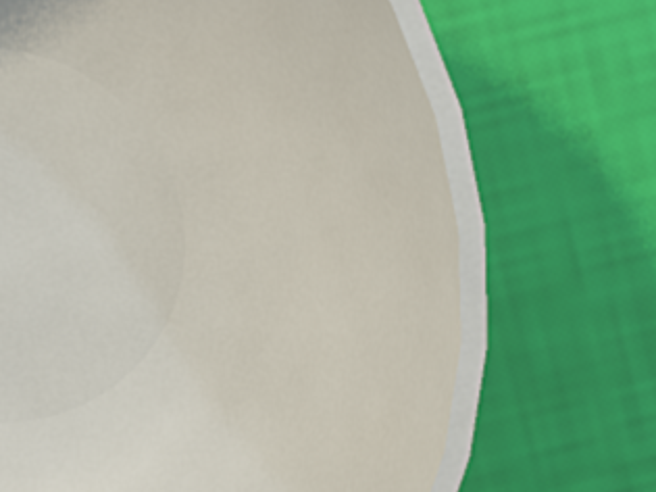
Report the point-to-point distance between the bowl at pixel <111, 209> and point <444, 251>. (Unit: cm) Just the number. 7.2
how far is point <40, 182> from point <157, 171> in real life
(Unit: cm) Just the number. 2.0
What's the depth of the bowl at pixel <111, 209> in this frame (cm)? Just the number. 16.4
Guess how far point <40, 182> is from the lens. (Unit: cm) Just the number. 16.4
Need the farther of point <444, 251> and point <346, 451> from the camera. point <346, 451>
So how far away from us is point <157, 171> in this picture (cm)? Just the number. 16.2
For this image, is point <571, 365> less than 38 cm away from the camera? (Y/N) Y.
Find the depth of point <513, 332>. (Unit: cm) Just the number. 16.5
